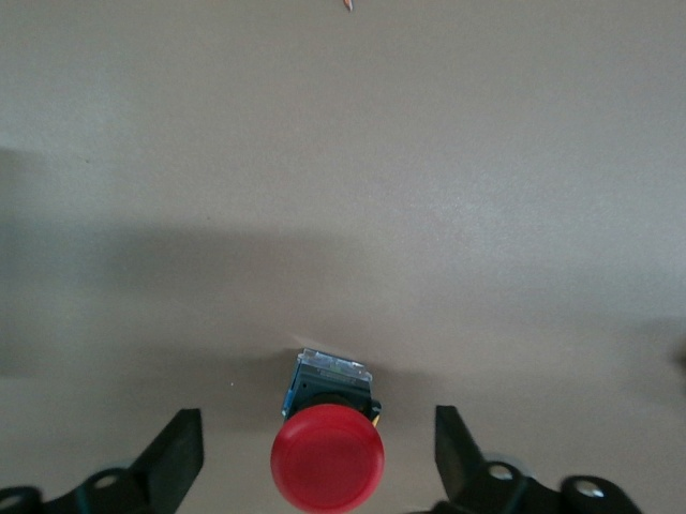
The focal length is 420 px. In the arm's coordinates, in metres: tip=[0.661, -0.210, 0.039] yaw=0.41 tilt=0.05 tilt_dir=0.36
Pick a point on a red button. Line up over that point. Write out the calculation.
Red button: pixel (327, 458)
Going straight down, the gripper lands at: (320, 418)
Offset right in the image ≈ 0.003 m
Offset up in the image ≈ 0.001 m
Image right, in the arm's axes = (cos(yaw), sin(yaw)) = (cos(0.41), sin(0.41)) = (0.917, 0.399)
Image up, in the arm's axes = (-sin(yaw), cos(yaw)) = (-0.399, 0.917)
Move = offset right × image right + offset up × image up = 0.003 × (0.917, 0.399) + 0.001 × (-0.399, 0.917) = (0.002, 0.002) m
Goal = tip + move = (0.661, -0.210) + (0.002, 0.002) = (0.663, -0.208) m
Distance to move = √(0.002² + 0.002²) = 0.003 m
Lined up before moving (within 0.02 m)? 0.003 < 0.02, so yes
